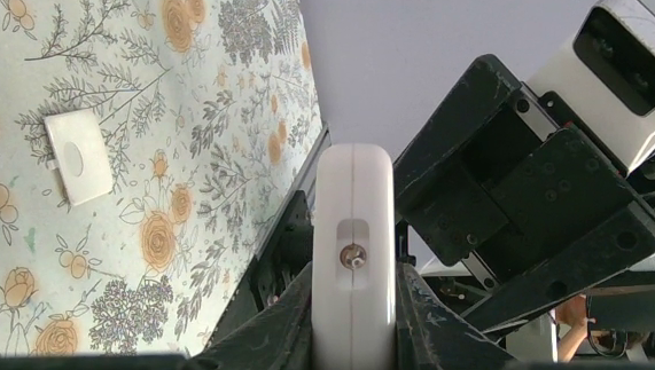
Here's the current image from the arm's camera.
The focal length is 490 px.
depth of the remote located at (x=352, y=262) - 101 mm
pixel (x=119, y=330) z distance from camera - 309 mm
3D dist the remote located at (x=352, y=262) to pixel (x=318, y=315) - 13 mm
